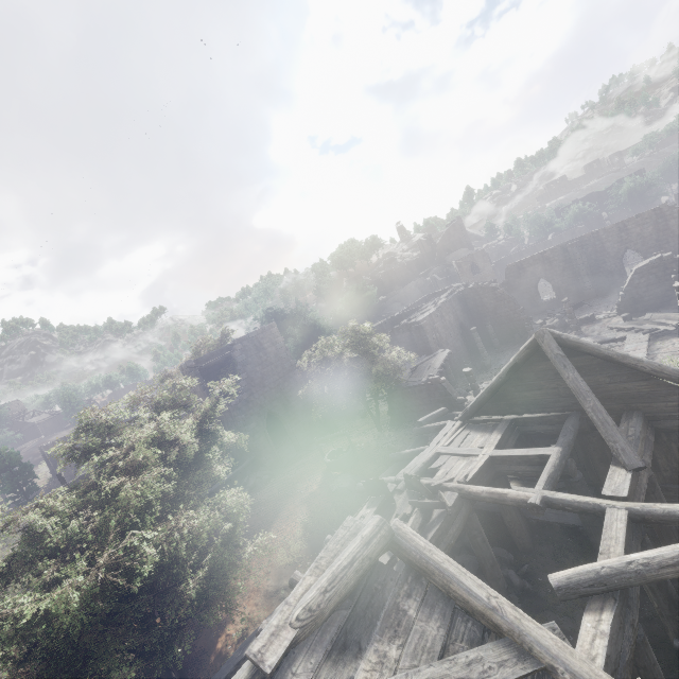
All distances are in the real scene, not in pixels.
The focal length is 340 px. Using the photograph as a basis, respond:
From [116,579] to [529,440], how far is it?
44.8 ft

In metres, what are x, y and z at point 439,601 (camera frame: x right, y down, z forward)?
(1.40, 3.66, 4.75)

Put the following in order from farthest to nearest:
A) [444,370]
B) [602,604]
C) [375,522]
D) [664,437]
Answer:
[444,370], [664,437], [602,604], [375,522]

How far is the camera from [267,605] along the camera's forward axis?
40.9ft

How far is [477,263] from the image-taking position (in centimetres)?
6869

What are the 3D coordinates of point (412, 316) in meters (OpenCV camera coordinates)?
(8.72, -2.74, 40.75)

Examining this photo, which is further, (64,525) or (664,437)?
(664,437)

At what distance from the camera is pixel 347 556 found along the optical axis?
4957 millimetres

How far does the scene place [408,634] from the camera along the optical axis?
14.4 feet

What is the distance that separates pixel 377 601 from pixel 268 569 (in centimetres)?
1125

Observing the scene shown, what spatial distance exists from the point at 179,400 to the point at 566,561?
53.1 ft

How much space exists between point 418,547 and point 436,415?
1299 centimetres

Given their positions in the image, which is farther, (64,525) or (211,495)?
(211,495)

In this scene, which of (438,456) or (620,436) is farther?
(438,456)

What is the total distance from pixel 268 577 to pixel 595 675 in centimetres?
1244

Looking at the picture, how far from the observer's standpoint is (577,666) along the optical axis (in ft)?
13.1

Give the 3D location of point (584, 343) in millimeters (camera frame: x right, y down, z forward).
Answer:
(7800, 118, 10828)

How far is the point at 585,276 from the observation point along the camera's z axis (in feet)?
123

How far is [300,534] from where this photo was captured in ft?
48.8

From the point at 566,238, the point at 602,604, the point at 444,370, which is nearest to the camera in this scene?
the point at 602,604

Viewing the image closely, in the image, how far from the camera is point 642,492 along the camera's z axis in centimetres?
830

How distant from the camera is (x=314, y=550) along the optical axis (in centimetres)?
1407

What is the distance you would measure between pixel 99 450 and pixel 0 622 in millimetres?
5702
